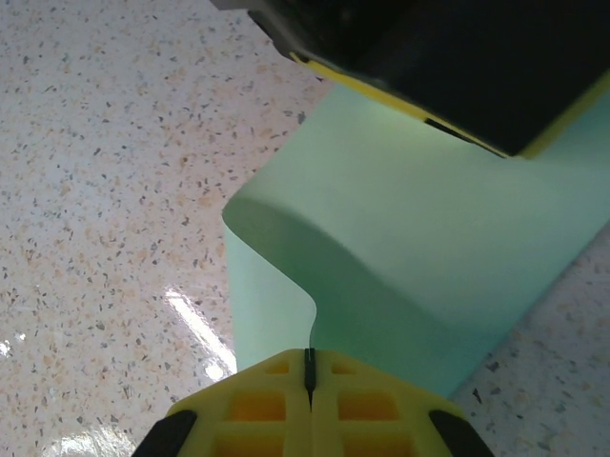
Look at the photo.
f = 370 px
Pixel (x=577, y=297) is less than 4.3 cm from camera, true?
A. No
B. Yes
A.
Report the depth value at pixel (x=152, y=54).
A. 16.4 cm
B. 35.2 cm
A.
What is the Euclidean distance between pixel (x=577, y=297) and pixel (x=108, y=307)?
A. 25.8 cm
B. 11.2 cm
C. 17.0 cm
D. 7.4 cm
C.
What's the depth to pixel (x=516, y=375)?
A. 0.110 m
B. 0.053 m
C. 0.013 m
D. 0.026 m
A.
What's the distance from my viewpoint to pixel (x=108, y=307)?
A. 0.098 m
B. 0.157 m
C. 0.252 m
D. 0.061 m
B.
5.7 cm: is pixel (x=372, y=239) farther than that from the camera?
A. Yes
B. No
A.
